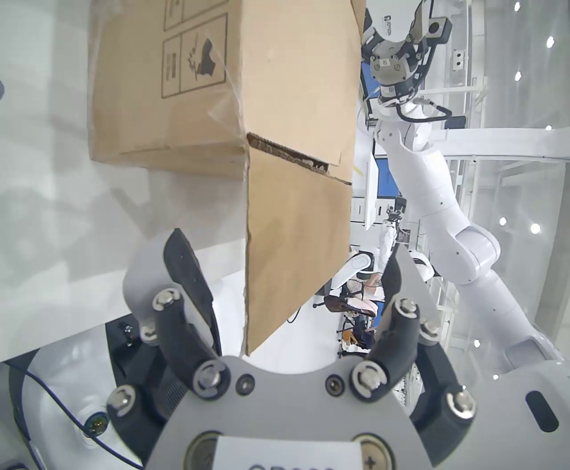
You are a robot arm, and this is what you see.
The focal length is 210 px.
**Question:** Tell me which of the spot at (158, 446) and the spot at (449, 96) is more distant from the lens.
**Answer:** Between the spot at (158, 446) and the spot at (449, 96), the greater distance from the camera belongs to the spot at (449, 96).

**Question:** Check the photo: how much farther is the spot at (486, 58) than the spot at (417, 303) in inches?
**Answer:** Along the optical axis, the spot at (486, 58) is offset behind the spot at (417, 303) by 152.3 in.

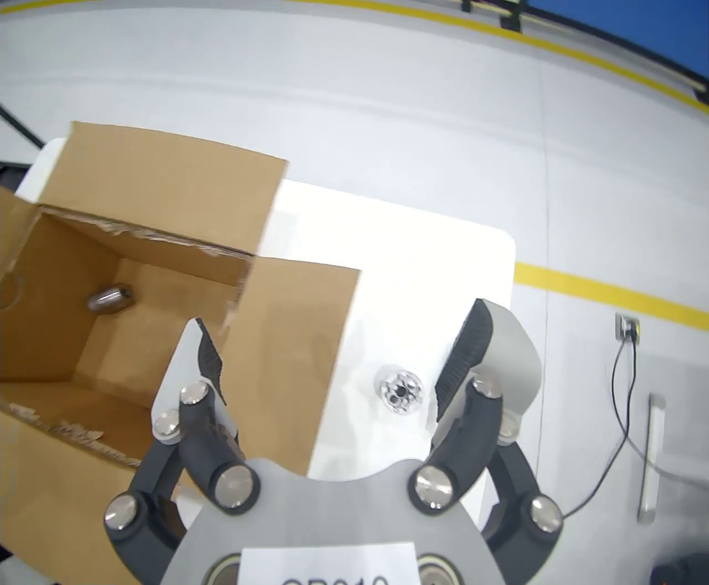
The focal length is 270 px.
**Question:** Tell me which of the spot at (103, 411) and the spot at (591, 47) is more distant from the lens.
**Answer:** Between the spot at (103, 411) and the spot at (591, 47), the greater distance from the camera belongs to the spot at (591, 47).

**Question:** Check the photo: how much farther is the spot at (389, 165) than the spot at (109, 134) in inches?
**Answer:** Along the optical axis, the spot at (389, 165) is offset behind the spot at (109, 134) by 37.4 in.

